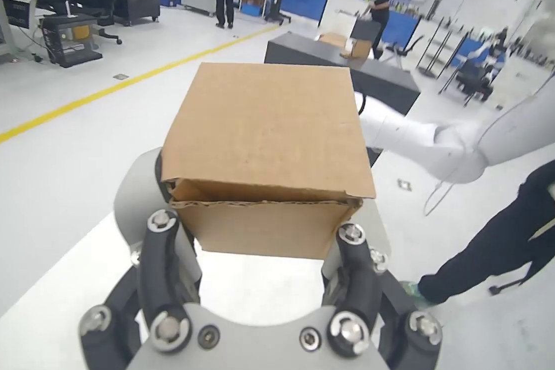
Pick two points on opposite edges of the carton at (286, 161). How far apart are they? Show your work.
Real size ≈ 7.8 cm
Edges: (161, 155), (369, 165)
Size in pixels = sqrt((369 - 161)^2 + (165 - 155)^2) = 208 px
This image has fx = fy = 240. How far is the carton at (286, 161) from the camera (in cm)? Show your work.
Depth = focal length * real size / size in pixels = 240 * 7.8 / 208 = 9.0 cm
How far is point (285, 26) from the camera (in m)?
6.224
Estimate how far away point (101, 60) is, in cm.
263.3
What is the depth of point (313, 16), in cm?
658.7
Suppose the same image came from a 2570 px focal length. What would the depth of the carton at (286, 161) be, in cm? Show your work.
Depth = focal length * real size / size in pixels = 2570 * 7.8 / 208 = 96.4 cm
